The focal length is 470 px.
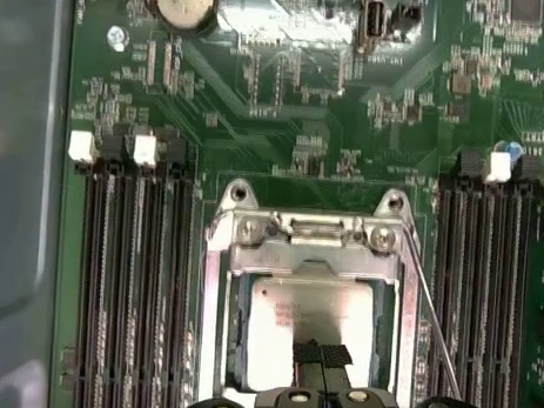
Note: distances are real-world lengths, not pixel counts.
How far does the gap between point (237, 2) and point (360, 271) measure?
10.4 cm

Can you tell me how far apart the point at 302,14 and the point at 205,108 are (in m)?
0.05

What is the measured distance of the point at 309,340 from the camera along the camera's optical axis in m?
0.16

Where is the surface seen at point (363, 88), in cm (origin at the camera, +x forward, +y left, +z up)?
(16.4, -3.3, 4.1)

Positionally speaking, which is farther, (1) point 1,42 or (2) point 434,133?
(2) point 434,133

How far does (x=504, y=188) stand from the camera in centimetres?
15.8

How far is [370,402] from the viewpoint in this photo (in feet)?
0.35

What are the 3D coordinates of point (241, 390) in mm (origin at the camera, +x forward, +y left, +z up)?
(162, 10, -64)

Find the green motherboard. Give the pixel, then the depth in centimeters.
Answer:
(304, 69), 16.4 centimeters

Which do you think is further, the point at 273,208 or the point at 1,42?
the point at 273,208

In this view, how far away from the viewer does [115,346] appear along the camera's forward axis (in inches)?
6.60

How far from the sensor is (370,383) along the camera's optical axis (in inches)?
6.39

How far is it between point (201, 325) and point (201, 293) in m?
0.01

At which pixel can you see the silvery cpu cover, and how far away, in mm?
(275, 330), 160 mm

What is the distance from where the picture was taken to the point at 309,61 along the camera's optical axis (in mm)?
164

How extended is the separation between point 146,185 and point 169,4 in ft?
0.21

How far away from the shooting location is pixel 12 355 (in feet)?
0.49

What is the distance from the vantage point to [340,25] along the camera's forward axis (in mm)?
163
